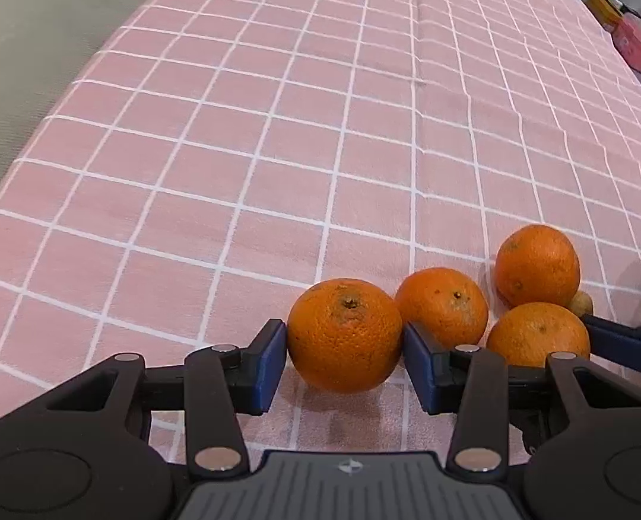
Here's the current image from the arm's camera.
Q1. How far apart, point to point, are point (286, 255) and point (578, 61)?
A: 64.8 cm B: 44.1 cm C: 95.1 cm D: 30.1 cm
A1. B

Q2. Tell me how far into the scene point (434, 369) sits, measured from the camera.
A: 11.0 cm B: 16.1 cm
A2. A

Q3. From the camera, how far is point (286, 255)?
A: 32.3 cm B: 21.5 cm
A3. B

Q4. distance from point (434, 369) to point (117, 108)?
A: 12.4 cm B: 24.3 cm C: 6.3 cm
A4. B

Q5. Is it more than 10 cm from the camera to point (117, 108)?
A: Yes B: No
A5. A

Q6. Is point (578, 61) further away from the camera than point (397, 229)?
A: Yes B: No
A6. A

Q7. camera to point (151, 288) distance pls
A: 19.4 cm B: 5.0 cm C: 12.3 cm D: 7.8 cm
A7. A

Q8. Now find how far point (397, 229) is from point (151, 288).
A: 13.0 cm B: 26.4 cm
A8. A

